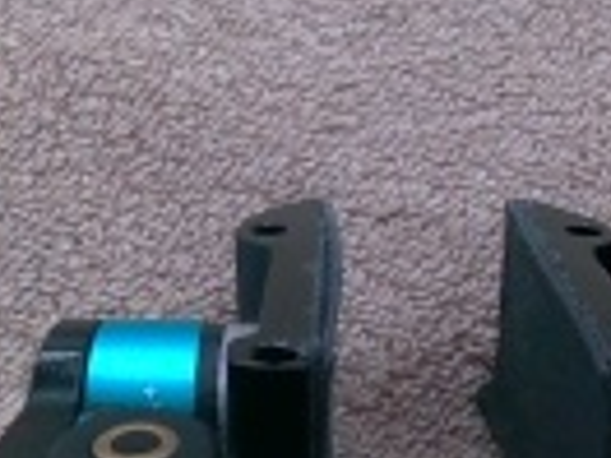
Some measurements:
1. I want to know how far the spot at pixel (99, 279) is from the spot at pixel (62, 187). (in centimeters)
1.3 centimetres.
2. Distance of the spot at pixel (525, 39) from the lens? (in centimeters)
13.5 centimetres.
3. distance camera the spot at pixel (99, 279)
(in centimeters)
10.3 centimetres.
